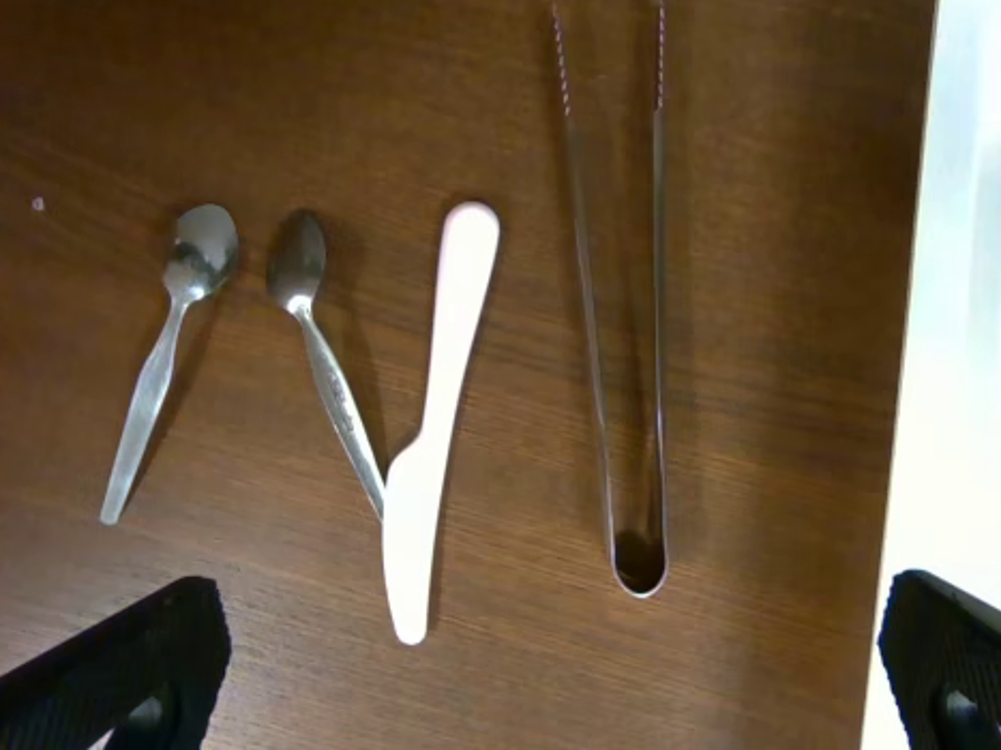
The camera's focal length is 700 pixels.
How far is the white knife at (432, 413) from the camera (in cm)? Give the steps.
Physical size ~ 17.0 cm
Opposite edges: (393, 621), (472, 202)
Size in pixels = sqrt((472 - 393)**2 + (621 - 202)**2) = 426 px
Depth = focal length * physical size / size in pixels = 700 * 17.0 / 426 = 27.9 cm
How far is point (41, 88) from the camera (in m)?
0.29
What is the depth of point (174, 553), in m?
0.28
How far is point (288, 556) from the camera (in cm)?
28.1
